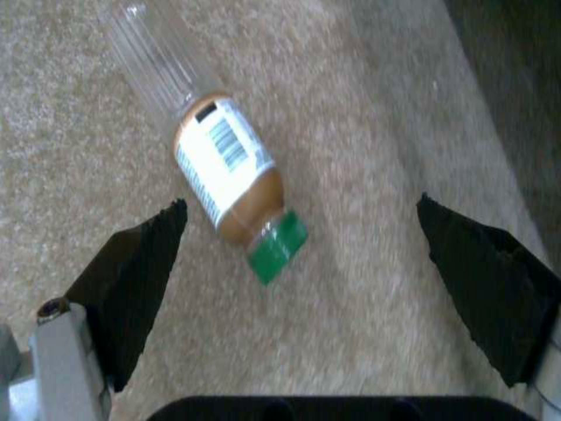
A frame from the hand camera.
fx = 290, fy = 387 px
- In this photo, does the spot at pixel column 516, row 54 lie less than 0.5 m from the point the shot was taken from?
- Yes.
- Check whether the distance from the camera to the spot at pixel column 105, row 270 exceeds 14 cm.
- No.
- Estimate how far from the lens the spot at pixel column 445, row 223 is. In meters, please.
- 0.105 m.
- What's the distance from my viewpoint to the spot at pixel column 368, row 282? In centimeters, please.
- 22.4 cm.
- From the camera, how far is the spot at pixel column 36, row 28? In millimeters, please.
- 223 mm.
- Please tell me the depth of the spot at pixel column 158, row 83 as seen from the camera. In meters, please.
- 0.187 m.
